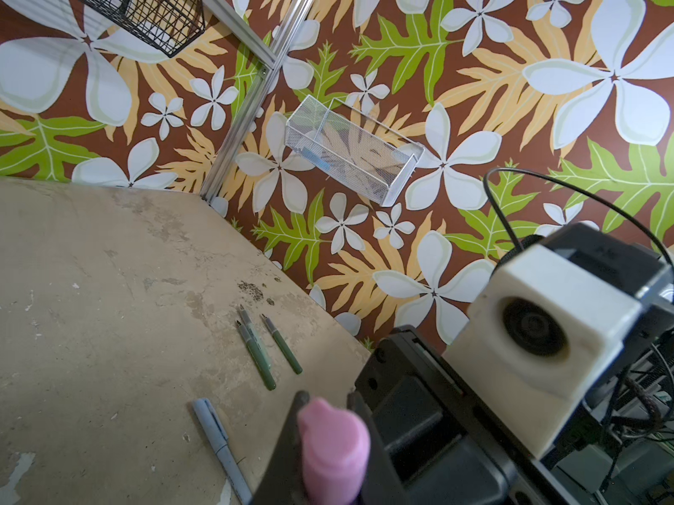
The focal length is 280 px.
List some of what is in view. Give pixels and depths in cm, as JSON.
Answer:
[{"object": "light blue pen", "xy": [222, 445], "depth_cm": 29.4}]

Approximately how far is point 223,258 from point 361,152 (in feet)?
1.306

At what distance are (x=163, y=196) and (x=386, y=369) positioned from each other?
0.680 m

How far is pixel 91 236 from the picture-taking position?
41.5 cm

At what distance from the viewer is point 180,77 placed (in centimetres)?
56.9

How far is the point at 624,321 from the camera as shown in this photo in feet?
0.250

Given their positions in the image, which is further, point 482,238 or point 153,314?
point 482,238

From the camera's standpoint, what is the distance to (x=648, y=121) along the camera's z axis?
53.5cm

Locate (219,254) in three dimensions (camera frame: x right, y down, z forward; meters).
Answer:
(-0.252, 0.005, 0.596)

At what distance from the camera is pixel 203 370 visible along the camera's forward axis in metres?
0.361

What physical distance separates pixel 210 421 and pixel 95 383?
118 millimetres

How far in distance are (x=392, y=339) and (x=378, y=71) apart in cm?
67.8

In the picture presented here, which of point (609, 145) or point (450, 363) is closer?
point (450, 363)

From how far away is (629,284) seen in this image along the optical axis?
0.271ft

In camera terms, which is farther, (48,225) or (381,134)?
(381,134)

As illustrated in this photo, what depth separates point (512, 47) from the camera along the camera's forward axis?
1.905 ft

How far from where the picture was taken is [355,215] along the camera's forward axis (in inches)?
28.39

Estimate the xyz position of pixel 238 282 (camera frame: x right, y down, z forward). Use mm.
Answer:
(-198, 55, 560)
